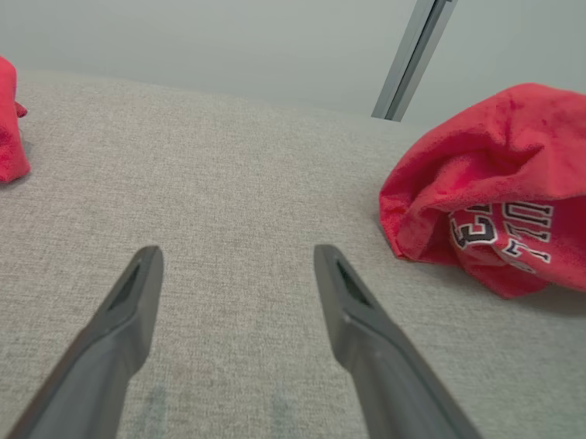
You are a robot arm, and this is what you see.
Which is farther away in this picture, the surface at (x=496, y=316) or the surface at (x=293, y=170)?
surface at (x=293, y=170)

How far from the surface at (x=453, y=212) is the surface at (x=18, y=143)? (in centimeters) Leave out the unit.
23.2

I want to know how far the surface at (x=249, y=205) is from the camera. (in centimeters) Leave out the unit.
22.9

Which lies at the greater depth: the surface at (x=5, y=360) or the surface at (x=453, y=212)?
surface at (x=453, y=212)

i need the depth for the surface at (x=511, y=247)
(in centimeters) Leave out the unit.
19.4

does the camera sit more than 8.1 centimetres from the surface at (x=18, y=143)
yep

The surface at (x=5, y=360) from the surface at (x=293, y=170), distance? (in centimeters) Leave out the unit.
19.6

